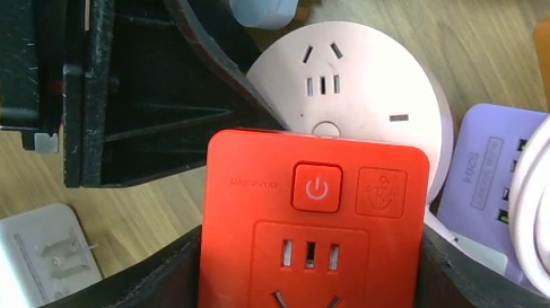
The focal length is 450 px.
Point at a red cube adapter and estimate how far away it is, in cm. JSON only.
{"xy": [313, 218], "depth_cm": 11.6}
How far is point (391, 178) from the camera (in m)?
0.117
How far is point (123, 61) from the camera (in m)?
0.134
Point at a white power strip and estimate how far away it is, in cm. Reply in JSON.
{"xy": [28, 260], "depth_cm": 20.9}
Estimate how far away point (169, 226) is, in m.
0.250
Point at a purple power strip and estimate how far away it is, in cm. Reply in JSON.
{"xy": [496, 131], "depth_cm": 19.5}
